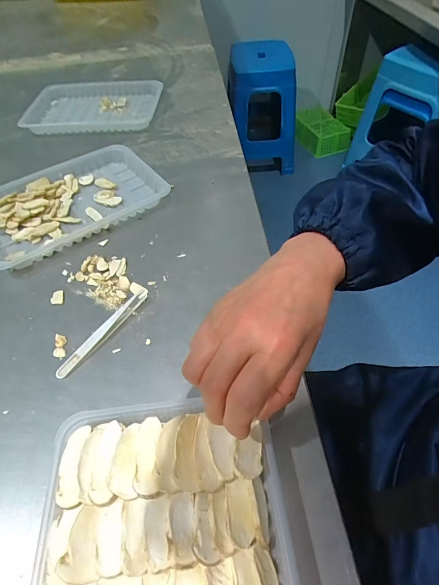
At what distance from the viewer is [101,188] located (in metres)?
0.490

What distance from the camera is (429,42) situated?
95.8cm

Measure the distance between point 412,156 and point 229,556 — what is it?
0.337 m

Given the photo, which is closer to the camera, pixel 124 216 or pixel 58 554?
pixel 58 554

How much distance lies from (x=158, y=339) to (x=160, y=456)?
12.2 cm

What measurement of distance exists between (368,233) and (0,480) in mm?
338

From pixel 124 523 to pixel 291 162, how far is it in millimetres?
1609

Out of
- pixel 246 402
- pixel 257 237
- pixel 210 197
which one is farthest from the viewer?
pixel 210 197

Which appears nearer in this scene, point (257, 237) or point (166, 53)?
point (257, 237)

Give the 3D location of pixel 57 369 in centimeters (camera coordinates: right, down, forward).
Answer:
(-15.3, 7.2, 32.9)

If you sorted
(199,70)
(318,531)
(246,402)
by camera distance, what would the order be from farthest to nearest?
(199,70) → (318,531) → (246,402)

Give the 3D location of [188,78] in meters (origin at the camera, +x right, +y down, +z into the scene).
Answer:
(-0.061, -0.422, 0.690)

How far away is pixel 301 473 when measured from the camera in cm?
27.0

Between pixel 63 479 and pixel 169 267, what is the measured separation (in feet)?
0.754

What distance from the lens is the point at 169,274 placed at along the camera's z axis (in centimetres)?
39.3

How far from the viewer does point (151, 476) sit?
0.773 feet

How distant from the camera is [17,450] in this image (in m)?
0.286

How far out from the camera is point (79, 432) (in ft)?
0.867

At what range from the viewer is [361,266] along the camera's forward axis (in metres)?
0.261

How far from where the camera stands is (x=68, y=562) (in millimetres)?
212

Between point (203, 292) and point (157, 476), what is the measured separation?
0.191m

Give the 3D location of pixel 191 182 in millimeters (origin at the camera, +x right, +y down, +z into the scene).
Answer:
(-39, -156, 498)
